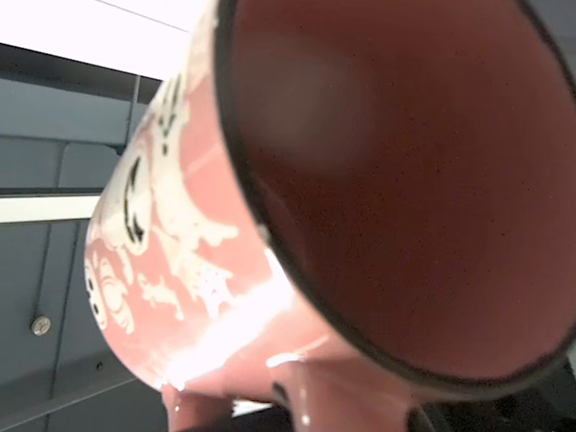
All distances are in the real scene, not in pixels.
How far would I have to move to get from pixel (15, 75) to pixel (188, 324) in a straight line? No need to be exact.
Roughly 90 in
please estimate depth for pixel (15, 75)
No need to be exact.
Roughly 80 in
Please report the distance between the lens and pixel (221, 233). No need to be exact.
Roughly 3 in
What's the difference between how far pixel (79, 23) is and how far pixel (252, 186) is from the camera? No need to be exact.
Roughly 65 in
